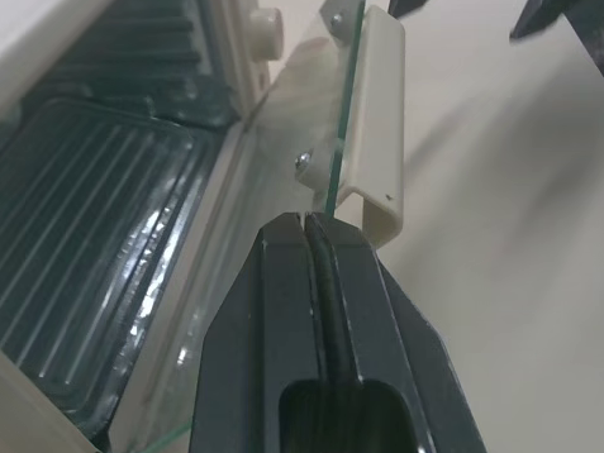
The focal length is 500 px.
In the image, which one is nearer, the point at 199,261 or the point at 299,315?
the point at 299,315

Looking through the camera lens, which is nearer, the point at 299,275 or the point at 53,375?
the point at 299,275

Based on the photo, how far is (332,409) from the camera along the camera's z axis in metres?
0.06

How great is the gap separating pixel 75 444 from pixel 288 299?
13.2 cm

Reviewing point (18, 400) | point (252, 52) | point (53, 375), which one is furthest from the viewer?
point (252, 52)

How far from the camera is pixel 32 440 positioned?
0.14 metres

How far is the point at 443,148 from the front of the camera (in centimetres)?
34.1

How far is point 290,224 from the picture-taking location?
0.09 metres

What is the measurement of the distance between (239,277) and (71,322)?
0.20 meters

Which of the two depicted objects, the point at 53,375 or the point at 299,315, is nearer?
the point at 299,315

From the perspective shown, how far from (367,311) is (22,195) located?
11.89 inches

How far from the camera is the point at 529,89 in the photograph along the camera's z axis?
0.38 m

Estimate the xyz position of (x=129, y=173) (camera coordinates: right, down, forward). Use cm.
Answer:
(-11.0, -3.4, 31.2)

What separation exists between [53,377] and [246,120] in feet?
0.63

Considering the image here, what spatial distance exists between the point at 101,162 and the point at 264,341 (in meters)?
0.29

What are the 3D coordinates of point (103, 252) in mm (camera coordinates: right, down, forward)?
(-110, 14, 270)

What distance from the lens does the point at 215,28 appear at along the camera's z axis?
0.899 feet

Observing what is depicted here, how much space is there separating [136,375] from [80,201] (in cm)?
13.1

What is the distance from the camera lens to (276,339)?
0.06 meters

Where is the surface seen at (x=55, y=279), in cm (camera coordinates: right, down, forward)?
(-13.2, 2.8, 25.9)

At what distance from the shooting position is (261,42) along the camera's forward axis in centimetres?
30.0

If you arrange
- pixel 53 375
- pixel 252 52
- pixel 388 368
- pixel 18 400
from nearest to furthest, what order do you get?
pixel 388 368, pixel 18 400, pixel 53 375, pixel 252 52

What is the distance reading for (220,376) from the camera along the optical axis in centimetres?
6.1
